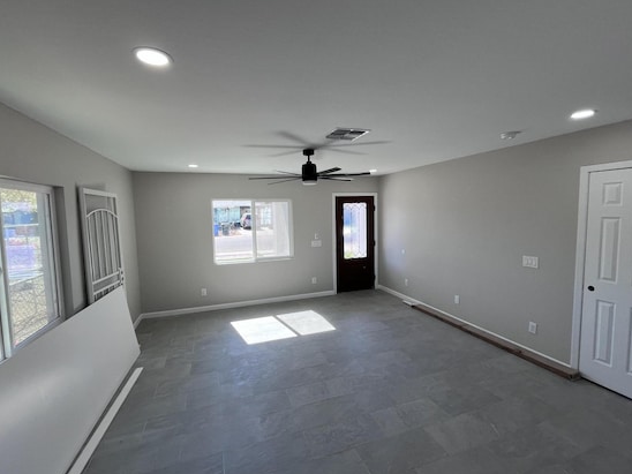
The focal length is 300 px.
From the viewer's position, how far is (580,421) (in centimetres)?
247

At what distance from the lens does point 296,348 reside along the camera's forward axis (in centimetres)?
385

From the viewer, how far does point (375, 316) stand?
195 inches

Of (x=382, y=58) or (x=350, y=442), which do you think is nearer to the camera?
(x=382, y=58)

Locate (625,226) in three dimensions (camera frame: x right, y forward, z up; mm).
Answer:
(2810, 2739, 92)

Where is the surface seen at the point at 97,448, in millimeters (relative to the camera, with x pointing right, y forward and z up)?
(-1667, 2255, -1611)

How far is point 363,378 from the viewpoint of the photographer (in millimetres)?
3137

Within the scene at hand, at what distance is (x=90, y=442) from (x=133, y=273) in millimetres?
2849

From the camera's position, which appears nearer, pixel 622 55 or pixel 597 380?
pixel 622 55

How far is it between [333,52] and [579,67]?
4.40 feet

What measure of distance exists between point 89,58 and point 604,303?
14.5 ft

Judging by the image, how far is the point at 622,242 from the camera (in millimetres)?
2767

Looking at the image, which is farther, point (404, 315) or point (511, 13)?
point (404, 315)

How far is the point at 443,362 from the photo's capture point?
11.2ft

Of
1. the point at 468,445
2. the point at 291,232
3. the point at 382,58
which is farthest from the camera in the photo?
the point at 291,232

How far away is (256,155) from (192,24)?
254 centimetres

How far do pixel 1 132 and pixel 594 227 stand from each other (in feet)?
16.1

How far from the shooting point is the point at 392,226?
243 inches

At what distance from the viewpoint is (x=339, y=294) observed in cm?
630

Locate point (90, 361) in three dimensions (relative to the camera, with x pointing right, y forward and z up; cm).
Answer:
(-206, 271, -114)

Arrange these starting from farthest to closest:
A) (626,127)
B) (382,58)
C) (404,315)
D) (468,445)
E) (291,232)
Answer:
1. (291,232)
2. (404,315)
3. (626,127)
4. (468,445)
5. (382,58)

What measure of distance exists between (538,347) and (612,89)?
9.25 feet

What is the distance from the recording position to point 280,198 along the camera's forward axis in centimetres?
581
